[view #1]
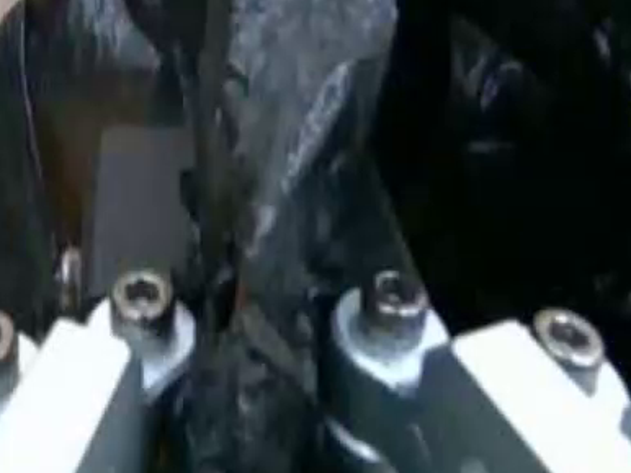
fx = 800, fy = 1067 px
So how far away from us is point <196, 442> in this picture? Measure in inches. Roughly 4 inches.
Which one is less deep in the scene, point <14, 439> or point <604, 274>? Point <14, 439>.
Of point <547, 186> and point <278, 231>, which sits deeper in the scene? Point <547, 186>.
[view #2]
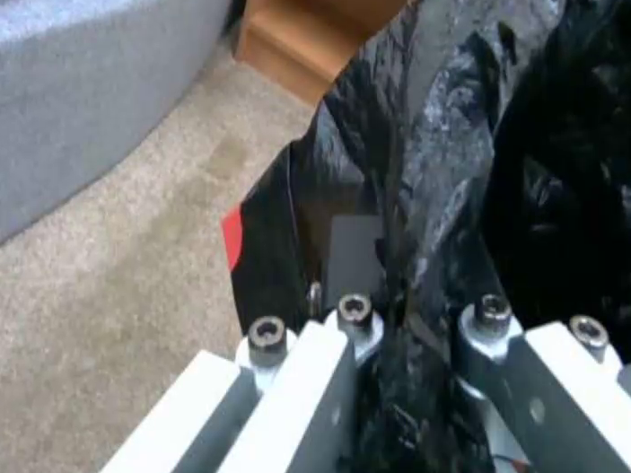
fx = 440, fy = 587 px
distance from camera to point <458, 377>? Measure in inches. Roughly 4 inches.
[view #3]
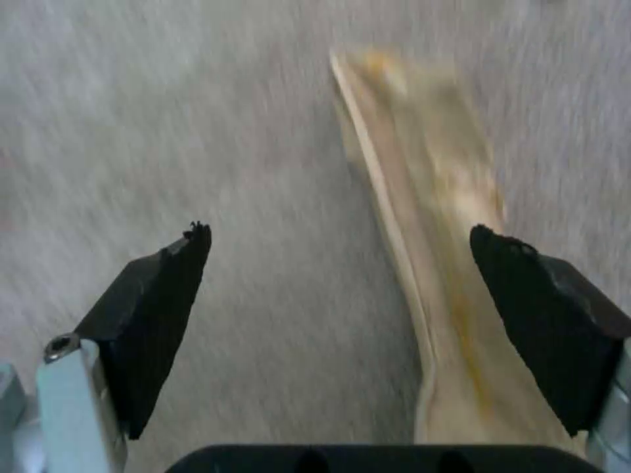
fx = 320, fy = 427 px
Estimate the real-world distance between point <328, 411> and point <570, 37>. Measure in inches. Roughly 9 inches.
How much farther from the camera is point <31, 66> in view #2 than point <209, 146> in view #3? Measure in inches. 6 inches.
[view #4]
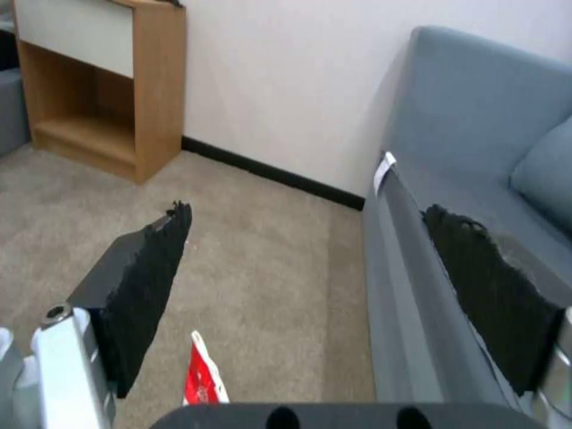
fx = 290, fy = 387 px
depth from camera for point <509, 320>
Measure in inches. Roughly 3 inches.
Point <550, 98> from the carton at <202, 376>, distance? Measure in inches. Roughly 44 inches.
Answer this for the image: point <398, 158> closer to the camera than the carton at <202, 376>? No.
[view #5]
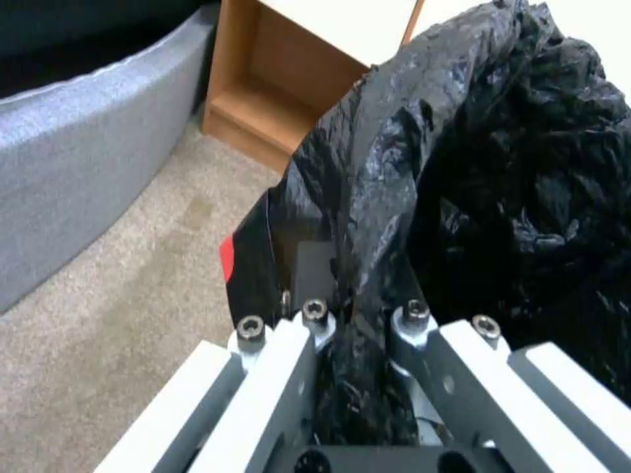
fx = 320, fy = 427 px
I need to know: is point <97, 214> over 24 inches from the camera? No.
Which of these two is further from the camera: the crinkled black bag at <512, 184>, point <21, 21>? Point <21, 21>.
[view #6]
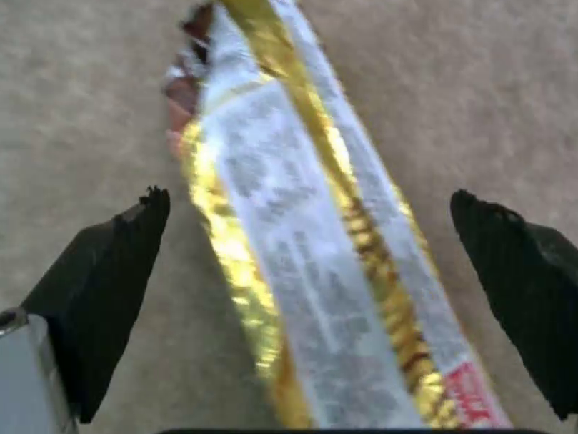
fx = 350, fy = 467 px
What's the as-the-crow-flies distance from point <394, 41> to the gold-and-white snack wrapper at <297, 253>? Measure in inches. Roughly 3 inches.
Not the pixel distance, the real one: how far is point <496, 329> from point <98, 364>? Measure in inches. Roughly 5 inches.
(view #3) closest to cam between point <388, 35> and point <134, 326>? Point <134, 326>.
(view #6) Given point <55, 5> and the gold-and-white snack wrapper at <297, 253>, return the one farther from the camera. Point <55, 5>.
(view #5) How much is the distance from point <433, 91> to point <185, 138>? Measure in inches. Roughly 29 inches.
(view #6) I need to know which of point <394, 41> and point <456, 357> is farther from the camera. Point <394, 41>.
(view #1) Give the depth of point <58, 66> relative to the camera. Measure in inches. Roughly 5 inches.
